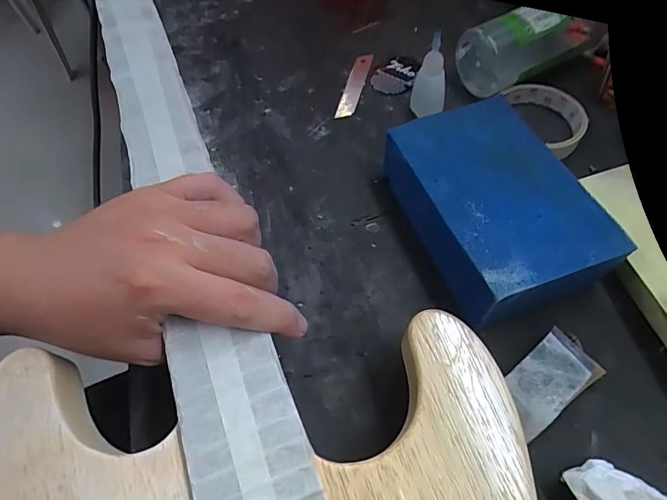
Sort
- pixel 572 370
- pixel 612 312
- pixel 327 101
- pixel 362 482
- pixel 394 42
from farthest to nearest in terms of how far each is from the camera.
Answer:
pixel 394 42, pixel 327 101, pixel 612 312, pixel 572 370, pixel 362 482

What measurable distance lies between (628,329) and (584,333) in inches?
1.26

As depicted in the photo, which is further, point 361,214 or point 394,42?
point 394,42

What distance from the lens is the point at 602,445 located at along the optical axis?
0.263 m

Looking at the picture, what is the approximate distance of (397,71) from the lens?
0.452 m

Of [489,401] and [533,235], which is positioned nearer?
[489,401]

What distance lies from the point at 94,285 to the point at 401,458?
0.587 feet

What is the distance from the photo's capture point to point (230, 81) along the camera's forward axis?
0.480 metres

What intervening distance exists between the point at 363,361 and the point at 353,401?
0.029 m

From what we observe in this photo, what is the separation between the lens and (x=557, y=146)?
365 mm

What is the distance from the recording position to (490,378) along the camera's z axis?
9.11 inches

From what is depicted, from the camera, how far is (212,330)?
0.234 metres

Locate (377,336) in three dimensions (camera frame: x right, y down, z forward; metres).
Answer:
(0.031, 0.062, 0.303)

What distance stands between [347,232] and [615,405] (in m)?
0.219

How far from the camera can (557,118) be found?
1.349 feet

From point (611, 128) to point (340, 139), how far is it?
0.262m

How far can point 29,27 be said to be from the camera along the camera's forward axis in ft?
6.223

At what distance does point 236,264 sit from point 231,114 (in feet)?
0.874

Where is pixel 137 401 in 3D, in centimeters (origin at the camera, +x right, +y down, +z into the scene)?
(-13.8, 10.7, 30.0)

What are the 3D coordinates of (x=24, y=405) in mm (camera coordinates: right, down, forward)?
(-165, 83, 228)

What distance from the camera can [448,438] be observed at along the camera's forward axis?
217mm

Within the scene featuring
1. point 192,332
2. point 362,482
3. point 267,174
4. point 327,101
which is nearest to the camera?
point 362,482

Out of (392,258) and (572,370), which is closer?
(572,370)
